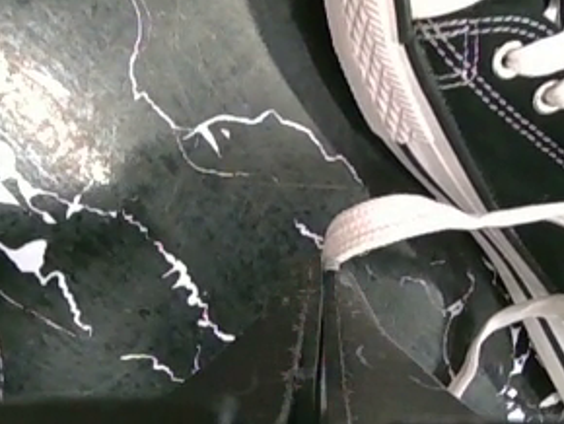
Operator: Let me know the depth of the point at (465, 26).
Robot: 0.184 m
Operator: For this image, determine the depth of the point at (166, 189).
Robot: 0.192 m
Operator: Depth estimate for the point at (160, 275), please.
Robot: 0.195 m
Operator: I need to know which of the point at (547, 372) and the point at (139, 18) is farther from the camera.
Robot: the point at (547, 372)
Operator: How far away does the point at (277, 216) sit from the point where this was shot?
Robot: 0.210 m
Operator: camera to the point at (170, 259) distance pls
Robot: 0.195 m
